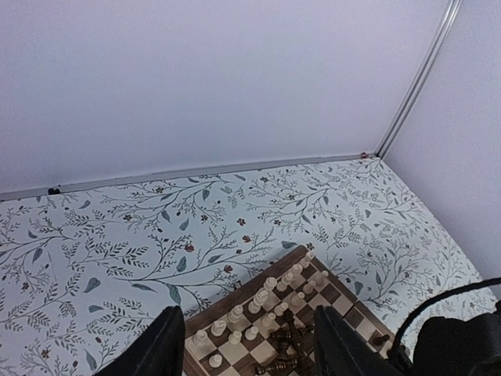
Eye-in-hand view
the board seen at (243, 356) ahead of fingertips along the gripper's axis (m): 0.112
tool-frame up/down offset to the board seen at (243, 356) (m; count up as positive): -0.245
